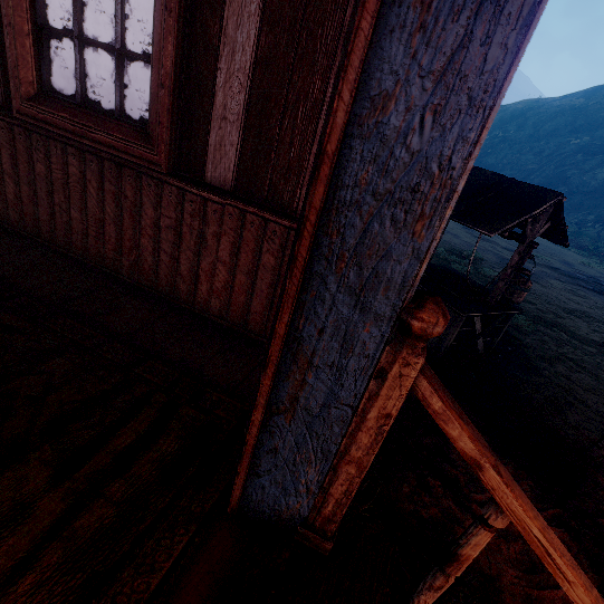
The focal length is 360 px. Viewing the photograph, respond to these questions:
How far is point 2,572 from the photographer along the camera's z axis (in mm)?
1022

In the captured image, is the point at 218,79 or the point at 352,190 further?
the point at 218,79

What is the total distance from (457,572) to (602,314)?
35.2ft

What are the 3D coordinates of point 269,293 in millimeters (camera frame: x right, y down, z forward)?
(-202, -48, 2266)

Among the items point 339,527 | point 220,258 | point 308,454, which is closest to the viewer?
point 308,454

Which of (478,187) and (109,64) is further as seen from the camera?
(109,64)

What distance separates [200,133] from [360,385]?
1.81 meters

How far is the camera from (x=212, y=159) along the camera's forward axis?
2.14 metres

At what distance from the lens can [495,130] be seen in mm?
37554

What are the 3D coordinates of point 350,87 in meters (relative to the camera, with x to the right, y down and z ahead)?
(0.09, -0.41, 0.72)

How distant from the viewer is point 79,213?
8.55ft

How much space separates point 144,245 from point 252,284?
0.84 metres

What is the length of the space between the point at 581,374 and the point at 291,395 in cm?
636

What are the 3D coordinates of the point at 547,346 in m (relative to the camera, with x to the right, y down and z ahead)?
(4.29, 0.80, 6.11)

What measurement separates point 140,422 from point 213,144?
154 cm

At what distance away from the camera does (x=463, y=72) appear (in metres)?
0.66

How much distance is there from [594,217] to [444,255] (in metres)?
22.5

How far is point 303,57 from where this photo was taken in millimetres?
1789

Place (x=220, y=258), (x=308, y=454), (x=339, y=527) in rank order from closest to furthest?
(x=308, y=454)
(x=339, y=527)
(x=220, y=258)

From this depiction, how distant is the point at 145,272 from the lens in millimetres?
2579

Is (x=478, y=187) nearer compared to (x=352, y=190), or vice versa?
(x=352, y=190)

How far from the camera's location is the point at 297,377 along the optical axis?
103cm

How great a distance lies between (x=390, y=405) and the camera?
3.10ft
